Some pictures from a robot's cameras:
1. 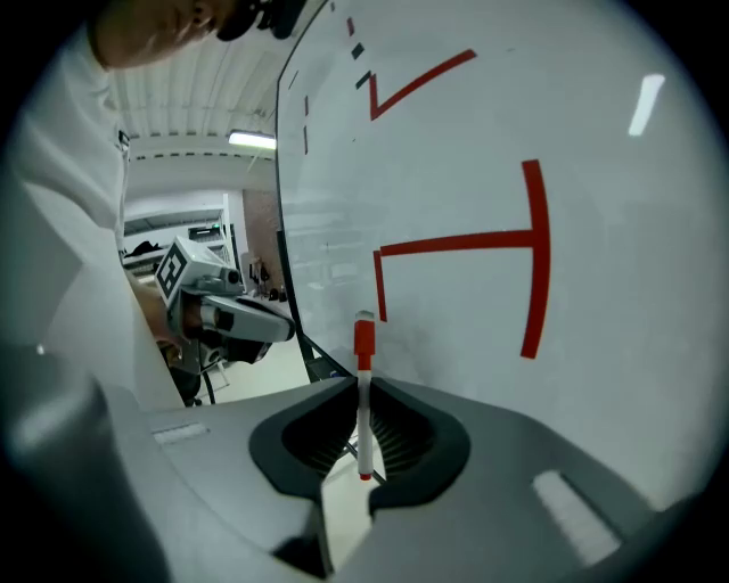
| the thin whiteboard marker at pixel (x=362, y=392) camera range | 0.11 m |
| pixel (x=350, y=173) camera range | 0.18 m |
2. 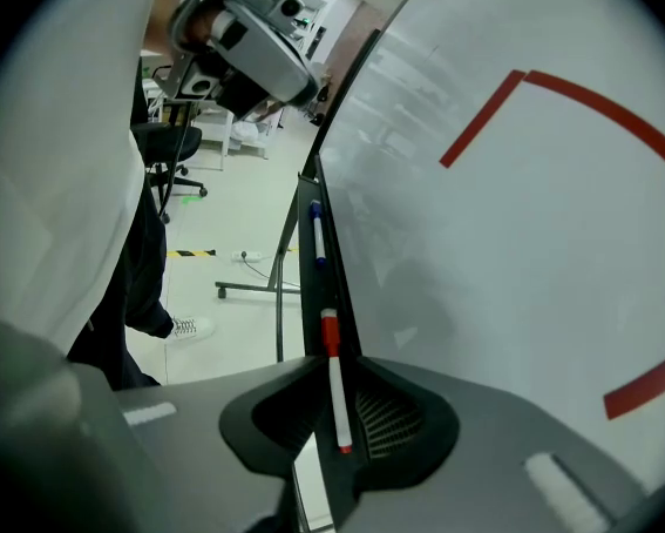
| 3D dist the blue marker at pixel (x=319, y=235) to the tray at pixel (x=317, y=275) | 0.05 m |
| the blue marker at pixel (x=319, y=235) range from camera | 0.21 m |
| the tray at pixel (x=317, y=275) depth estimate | 0.19 m |
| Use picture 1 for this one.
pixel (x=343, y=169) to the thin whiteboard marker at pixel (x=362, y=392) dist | 0.24 m |
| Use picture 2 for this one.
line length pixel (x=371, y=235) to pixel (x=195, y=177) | 1.71 m |
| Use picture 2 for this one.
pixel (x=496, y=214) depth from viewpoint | 0.06 m |
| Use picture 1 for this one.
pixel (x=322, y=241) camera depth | 0.27 m |
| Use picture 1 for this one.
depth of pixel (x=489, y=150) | 0.08 m |
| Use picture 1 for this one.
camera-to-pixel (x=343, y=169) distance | 0.19 m |
